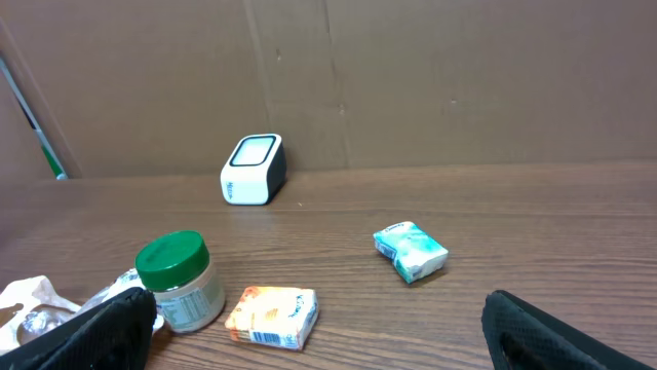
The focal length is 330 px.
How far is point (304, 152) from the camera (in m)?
0.677
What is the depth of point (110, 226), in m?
0.589
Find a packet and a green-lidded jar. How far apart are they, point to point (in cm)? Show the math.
Packet: at (416, 253), depth: about 34.6 cm
Green-lidded jar: at (175, 266), depth: about 30.4 cm
Difference in the image plane: about 23.3 cm
Depth difference = 34.6 - 30.4 = 4.2 cm
Total distance = sqrt(difference in the image plane^2 + depth difference^2) = sqrt(23.3^2 + 4.2^2) = 23.7 cm
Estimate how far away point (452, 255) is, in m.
0.384
